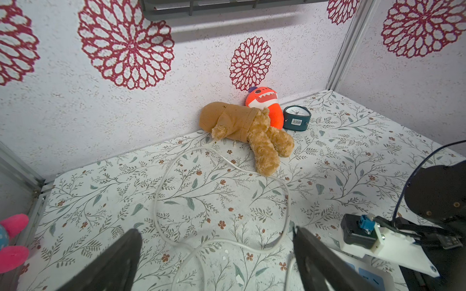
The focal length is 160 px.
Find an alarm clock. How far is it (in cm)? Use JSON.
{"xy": [296, 114], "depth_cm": 55.6}
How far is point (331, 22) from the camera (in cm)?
58.8
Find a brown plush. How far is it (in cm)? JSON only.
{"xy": [237, 122], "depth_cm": 46.8}
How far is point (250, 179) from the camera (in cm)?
44.2
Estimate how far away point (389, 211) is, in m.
0.37
